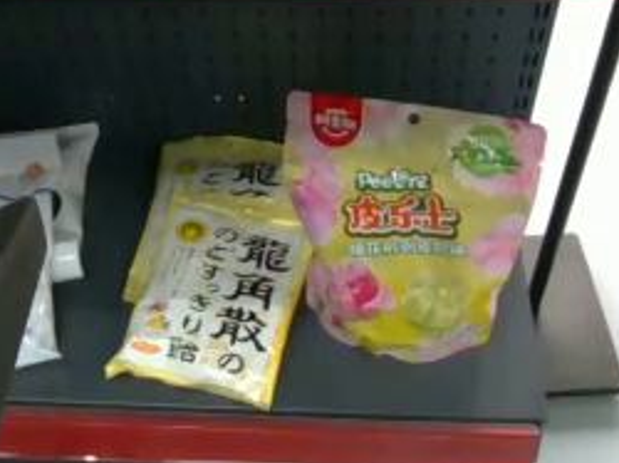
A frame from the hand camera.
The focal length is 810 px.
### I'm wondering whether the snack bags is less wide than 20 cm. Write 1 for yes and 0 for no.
1

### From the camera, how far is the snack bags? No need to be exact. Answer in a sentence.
By my estimate, the snack bags are 67 cm from the camera.

